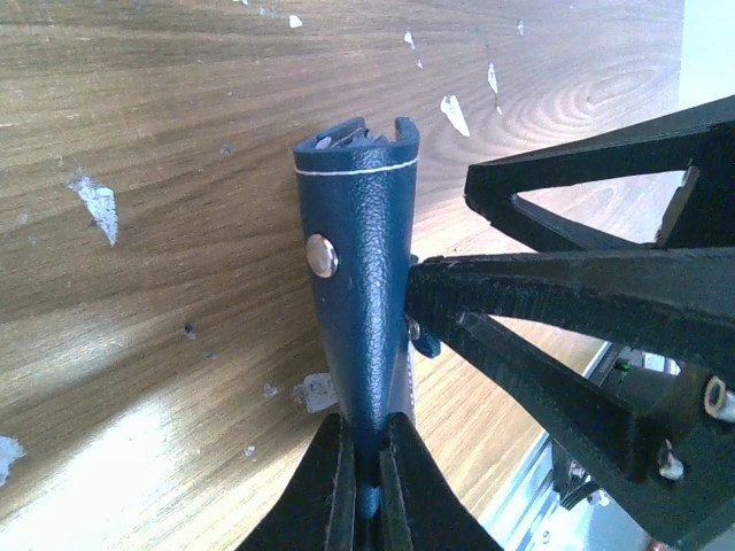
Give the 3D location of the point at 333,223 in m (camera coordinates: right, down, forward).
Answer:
(-0.005, -0.008, 0.067)

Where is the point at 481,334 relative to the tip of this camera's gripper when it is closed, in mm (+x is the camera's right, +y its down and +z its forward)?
(27, -21, 11)

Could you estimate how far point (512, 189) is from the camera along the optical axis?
0.448 ft

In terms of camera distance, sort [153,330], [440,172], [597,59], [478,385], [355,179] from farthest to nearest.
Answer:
1. [597,59]
2. [478,385]
3. [440,172]
4. [153,330]
5. [355,179]

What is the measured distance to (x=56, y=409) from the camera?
0.303 ft

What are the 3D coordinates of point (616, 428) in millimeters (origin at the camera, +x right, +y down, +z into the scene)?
(56, 33, 100)

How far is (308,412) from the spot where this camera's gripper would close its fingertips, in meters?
0.052

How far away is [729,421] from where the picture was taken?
80 mm

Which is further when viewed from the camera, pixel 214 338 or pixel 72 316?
pixel 214 338

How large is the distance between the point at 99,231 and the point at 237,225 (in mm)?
33

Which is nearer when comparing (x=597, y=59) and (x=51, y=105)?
(x=51, y=105)

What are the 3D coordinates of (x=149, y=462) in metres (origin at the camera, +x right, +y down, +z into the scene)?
(-0.052, 0.044, 0.108)

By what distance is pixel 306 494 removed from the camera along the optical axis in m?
0.062

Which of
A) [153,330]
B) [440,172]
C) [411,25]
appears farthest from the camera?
[440,172]

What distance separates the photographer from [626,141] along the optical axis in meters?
0.116

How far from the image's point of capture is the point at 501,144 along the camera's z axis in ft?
0.689

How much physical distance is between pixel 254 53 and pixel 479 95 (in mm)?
111

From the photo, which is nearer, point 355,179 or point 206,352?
point 355,179

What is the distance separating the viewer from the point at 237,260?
11.8 cm

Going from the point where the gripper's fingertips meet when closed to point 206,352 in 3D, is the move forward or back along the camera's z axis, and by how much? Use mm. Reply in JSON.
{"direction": "forward", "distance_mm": 20}

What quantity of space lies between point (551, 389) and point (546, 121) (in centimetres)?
18.6

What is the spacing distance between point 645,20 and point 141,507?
0.443 metres

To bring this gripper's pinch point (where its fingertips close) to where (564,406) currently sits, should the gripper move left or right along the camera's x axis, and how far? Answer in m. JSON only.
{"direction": "right", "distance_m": 0.044}

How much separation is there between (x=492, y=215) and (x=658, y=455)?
81mm

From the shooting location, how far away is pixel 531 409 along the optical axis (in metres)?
0.105

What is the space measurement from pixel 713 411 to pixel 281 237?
10.5 centimetres

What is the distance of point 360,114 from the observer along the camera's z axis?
14.3 centimetres
